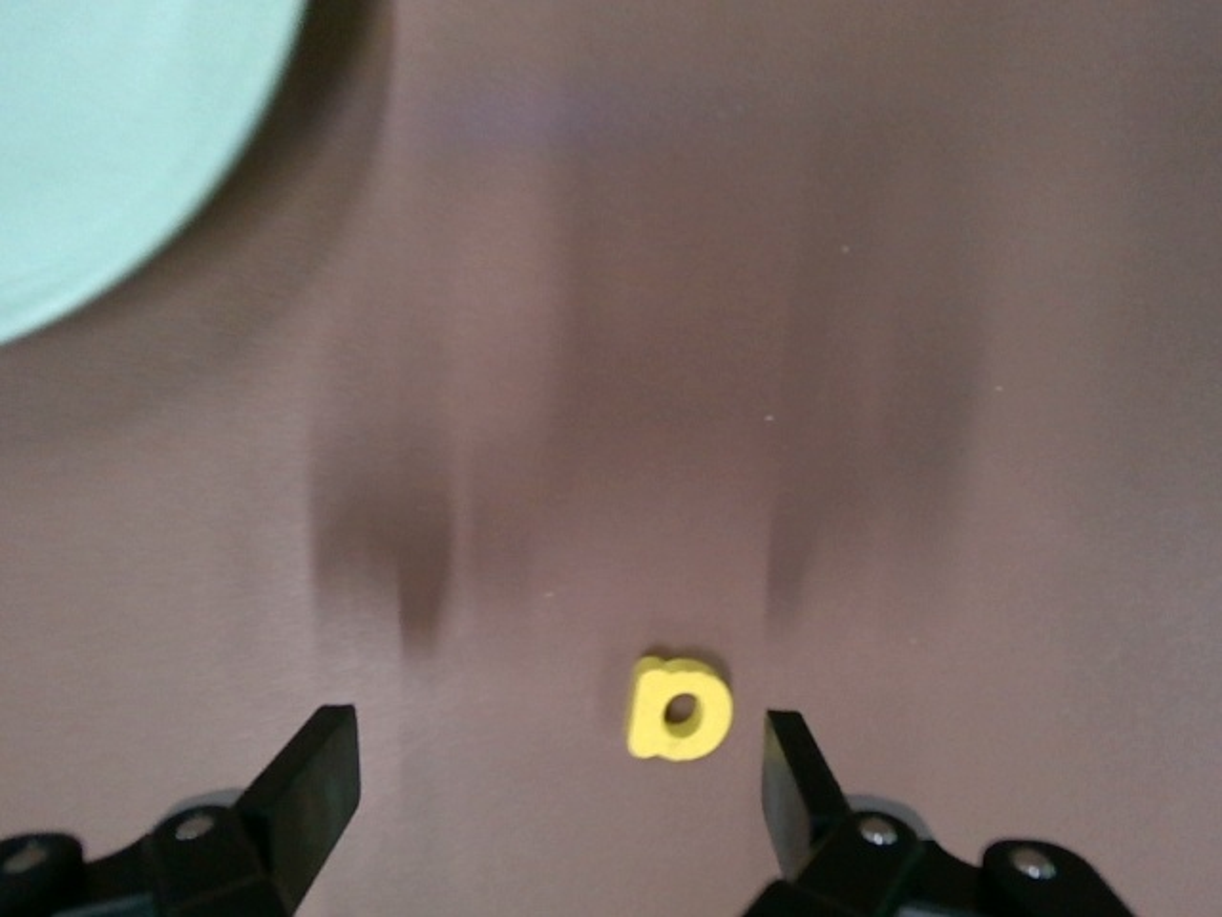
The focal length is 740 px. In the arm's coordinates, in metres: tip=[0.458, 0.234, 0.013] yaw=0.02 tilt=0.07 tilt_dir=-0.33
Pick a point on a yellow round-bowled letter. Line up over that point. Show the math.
Yellow round-bowled letter: at (678, 703)
Where the gripper would land: (566, 685)
Gap right in the image ≈ 0.029 m
Gap up in the image ≈ -0.006 m
Image right, in the arm's axes = (cos(yaw), sin(yaw)) = (cos(0.02), sin(0.02)) = (1.000, 0.020)
Image up, in the arm's axes = (-sin(yaw), cos(yaw)) = (-0.020, 1.000)
Move = gap right · image right + gap up · image up = 0.029 · (1.000, 0.020) + (-0.006) · (-0.020, 1.000) = (0.029, -0.005) m
Goal = tip + move = (0.458, 0.234) + (0.029, -0.005) = (0.487, 0.229) m
Length of the move = √(0.029² + (-0.005)²) = 0.029 m
Lined up before the move (within 0.02 m)? 0.029 ≥ 0.02, so no
